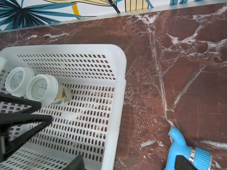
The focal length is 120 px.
Estimate the left/right move needed to align the gripper with the blue hose nozzle at (x=178, y=149).
right by 0.094 m

Along the approach direction, how far must the gripper still advance to reach the blue hose nozzle at (x=178, y=149)?
0.091 m

